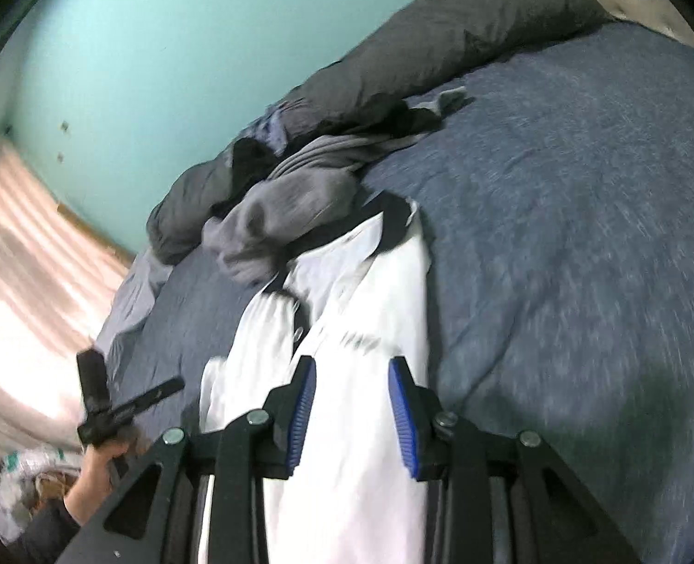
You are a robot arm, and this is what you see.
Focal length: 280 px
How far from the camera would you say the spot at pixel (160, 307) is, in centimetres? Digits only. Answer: 104.2
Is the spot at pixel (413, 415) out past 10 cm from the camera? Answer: no
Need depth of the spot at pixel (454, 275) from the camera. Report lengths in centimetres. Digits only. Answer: 26.5
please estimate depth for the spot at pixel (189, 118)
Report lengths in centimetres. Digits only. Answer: 102.6
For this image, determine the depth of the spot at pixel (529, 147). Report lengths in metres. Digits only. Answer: 0.291
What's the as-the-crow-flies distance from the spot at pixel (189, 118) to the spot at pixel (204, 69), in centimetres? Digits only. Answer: 26.4
